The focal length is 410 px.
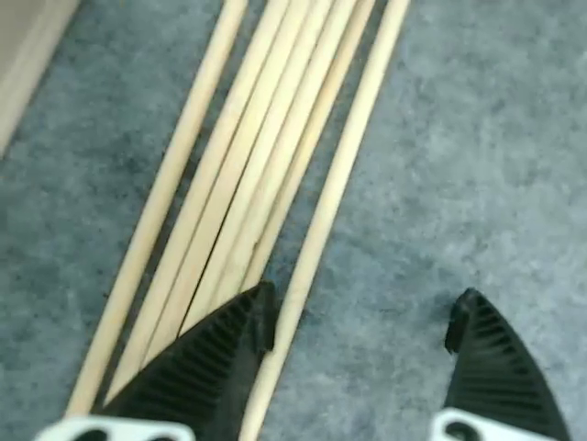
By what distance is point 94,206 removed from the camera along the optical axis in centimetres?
11.7

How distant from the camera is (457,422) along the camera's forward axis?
74 mm

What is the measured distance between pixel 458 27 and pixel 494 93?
0.073 ft

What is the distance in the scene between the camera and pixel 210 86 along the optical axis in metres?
0.118

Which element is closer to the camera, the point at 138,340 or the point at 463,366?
the point at 463,366

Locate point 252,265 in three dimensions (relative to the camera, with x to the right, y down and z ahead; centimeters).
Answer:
(-1.5, 1.3, 12.1)

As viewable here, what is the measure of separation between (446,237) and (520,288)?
0.028 meters

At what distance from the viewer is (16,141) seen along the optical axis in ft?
0.378

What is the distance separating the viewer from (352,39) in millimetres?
121

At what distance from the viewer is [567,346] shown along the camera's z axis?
0.423ft

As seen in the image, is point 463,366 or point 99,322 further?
point 99,322

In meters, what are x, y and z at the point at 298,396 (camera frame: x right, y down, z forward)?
(-0.002, 0.052, 0.123)

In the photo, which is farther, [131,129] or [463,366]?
[131,129]

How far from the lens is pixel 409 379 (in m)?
0.125

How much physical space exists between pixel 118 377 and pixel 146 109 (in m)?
0.076

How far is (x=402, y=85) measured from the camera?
122mm

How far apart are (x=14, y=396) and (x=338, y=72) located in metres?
0.132

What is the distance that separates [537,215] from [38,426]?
0.526 ft

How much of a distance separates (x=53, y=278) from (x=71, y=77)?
0.057 metres

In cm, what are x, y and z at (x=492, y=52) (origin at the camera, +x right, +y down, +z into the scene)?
(5.6, -5.0, 12.4)

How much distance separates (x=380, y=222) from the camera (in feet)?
0.405
